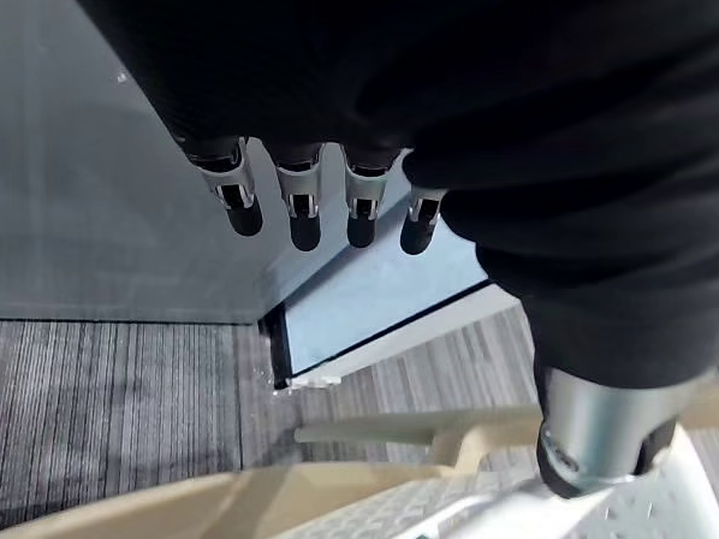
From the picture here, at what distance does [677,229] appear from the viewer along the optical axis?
64 mm

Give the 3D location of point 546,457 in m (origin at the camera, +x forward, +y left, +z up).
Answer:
(0.135, -0.072, -0.073)

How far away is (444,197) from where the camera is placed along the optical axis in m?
0.088

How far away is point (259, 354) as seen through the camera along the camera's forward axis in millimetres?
718

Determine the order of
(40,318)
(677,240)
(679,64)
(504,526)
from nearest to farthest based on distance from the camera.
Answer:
1. (679,64)
2. (677,240)
3. (504,526)
4. (40,318)

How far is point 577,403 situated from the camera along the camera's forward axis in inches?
4.39

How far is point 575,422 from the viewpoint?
0.387ft

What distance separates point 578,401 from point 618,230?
7.2 centimetres

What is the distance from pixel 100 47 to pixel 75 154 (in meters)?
0.091

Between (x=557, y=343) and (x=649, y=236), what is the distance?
0.041m

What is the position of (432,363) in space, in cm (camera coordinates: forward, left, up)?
(89.9, -18.4, -23.8)

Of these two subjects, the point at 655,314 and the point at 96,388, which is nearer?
the point at 655,314

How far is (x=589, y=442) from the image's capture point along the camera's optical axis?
0.391 feet

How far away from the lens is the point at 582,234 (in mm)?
66

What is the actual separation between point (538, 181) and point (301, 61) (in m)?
0.047

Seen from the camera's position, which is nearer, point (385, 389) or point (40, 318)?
point (40, 318)

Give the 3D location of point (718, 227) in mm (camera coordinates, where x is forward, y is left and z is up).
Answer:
(67, -69, 8)

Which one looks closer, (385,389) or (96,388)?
(96,388)

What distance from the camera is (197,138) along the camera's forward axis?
9.8 cm

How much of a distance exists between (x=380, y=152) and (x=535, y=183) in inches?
1.92

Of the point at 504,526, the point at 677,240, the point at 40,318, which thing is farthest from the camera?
the point at 40,318

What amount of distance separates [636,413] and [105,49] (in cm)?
27.0

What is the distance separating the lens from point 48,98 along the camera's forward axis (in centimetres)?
20.7
